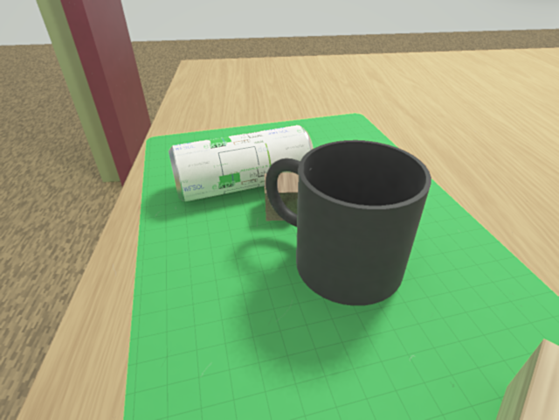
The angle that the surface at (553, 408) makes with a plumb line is 90 deg.
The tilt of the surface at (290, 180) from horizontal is 0 deg.
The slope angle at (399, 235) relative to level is 90 deg.
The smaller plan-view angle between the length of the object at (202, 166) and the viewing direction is 71 deg.
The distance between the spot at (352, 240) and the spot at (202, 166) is 164mm.
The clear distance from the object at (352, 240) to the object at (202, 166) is 46mm.
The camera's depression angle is 38 deg.
